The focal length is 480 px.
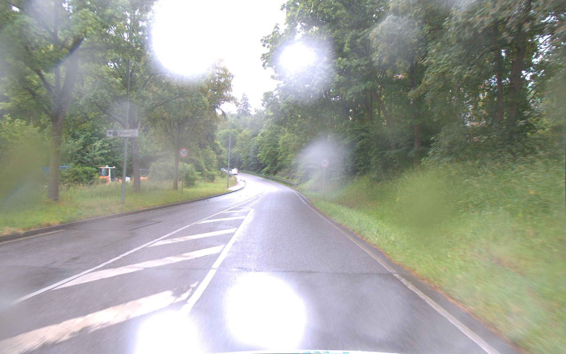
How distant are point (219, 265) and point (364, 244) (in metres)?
4.32

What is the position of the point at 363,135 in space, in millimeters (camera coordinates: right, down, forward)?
(6678, -3227, 41655)

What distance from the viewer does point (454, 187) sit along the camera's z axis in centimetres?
1656

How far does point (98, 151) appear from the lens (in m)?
56.3

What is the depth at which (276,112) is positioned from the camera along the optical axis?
5684cm

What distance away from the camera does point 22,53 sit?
15202mm

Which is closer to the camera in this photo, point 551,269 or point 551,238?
point 551,269

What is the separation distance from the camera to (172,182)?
3847 centimetres

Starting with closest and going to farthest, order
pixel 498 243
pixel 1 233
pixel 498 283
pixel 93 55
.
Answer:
pixel 498 283, pixel 498 243, pixel 1 233, pixel 93 55

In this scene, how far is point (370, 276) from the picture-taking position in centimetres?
769

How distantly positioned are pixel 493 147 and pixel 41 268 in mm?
15688

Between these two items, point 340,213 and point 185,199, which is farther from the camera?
point 185,199

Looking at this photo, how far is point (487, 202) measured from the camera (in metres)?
12.9

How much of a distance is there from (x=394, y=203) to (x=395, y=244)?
13161 millimetres

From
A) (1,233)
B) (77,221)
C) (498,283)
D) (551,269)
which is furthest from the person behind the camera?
(77,221)

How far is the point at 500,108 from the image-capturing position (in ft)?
58.5

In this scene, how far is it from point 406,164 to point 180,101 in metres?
14.8

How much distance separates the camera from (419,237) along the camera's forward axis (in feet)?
36.5

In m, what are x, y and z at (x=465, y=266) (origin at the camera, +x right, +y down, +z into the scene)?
(2.82, 1.40, 7.55)

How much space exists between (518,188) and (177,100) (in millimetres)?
20583

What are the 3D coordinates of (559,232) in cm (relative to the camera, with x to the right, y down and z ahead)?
(473, 97, 828)

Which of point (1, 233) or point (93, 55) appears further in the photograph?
point (93, 55)

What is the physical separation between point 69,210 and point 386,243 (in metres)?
10.7
